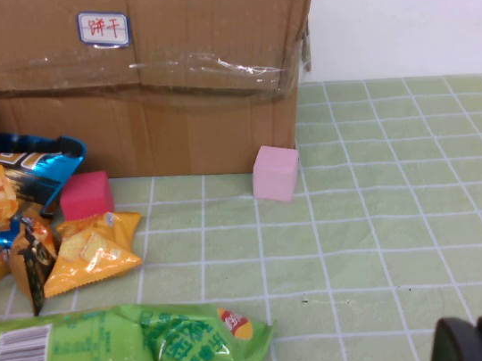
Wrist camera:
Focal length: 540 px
Would the red cube at [87, 195] make it through a 3 inches-wide passage? yes
